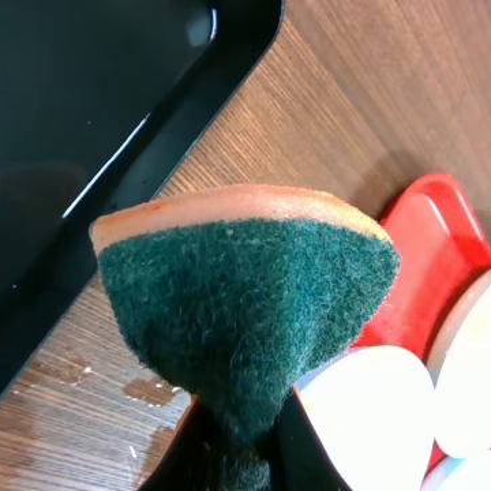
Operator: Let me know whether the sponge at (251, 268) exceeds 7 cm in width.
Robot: no
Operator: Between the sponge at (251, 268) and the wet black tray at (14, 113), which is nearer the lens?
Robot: sponge
